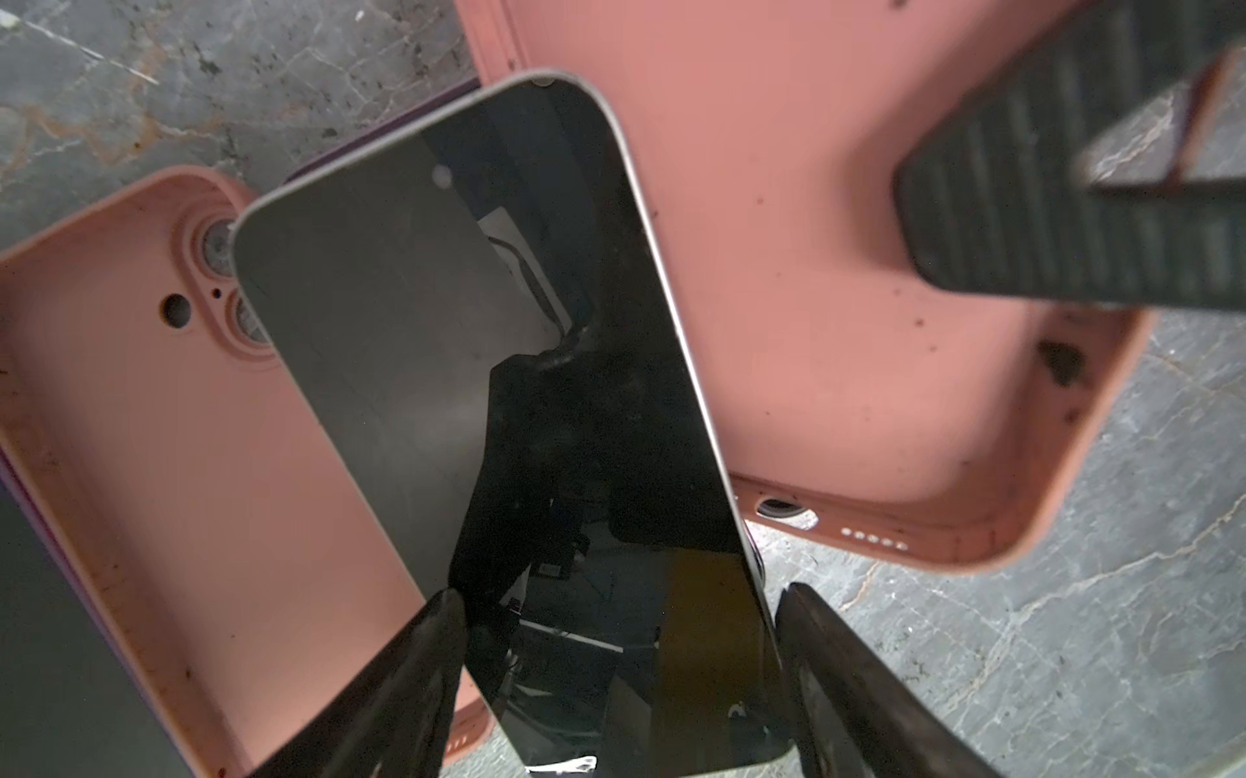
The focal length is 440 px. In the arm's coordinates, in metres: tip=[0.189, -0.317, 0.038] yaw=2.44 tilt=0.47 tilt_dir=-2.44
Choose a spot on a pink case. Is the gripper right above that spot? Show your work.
Pink case: pixel (893, 412)
Spot straight below the gripper: (614, 564)
Offset right in the image ≈ 0.036 m
Offset up in the image ≈ 0.045 m
Image right, in the arm's axes = (cos(yaw), sin(yaw)) = (cos(2.44), sin(2.44)) = (-0.764, 0.645)
Image up, in the arm's axes = (-sin(yaw), cos(yaw)) = (-0.645, -0.764)
Move = offset right × image right + offset up × image up = 0.036 × (-0.764, 0.645) + 0.045 × (-0.645, -0.764) = (-0.057, -0.011) m
Target = tip + move = (0.189, -0.317) + (-0.057, -0.011) = (0.132, -0.328) m
Length of the move = √((-0.057)² + (-0.011)²) = 0.058 m
Lined up (within 0.02 m)? 0.058 ≥ 0.02, so no
